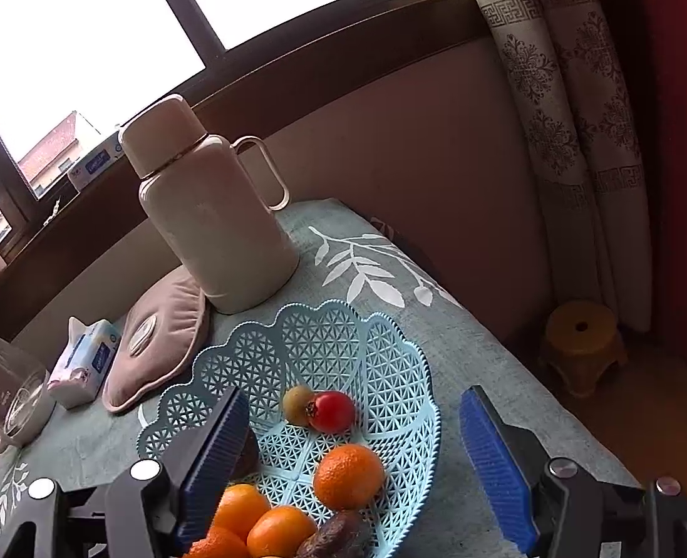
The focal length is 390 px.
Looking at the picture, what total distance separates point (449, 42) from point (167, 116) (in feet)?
1.903

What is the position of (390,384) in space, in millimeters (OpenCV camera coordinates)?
(28, 63, 225)

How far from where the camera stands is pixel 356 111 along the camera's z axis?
656 millimetres

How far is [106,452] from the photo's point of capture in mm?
330

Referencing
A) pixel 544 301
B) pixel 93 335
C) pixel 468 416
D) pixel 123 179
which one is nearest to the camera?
pixel 468 416

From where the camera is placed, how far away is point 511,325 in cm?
99.6

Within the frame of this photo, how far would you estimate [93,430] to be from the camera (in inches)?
14.38

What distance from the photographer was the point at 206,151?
0.362 meters

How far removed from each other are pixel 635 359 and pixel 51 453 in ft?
4.212

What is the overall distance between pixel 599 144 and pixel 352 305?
0.662 m

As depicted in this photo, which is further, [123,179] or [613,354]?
[613,354]

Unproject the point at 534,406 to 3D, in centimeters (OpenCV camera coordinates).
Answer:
(10.9, 7.2, 19.2)

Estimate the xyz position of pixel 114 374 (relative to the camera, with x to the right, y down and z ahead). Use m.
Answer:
(-0.282, 0.114, 0.402)

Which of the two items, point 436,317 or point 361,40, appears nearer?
point 436,317

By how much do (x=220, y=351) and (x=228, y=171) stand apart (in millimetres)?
194

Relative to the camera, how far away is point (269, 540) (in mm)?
160

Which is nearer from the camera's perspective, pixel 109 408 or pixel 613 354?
pixel 109 408

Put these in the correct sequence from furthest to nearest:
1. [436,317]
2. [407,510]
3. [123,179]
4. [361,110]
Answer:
[361,110] > [123,179] > [436,317] > [407,510]

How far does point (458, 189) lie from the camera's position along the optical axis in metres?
0.782

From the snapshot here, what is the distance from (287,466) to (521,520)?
0.655 feet

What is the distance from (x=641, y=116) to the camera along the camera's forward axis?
584 mm

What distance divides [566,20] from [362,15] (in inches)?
16.36

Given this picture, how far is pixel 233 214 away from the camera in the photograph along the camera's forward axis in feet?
1.283
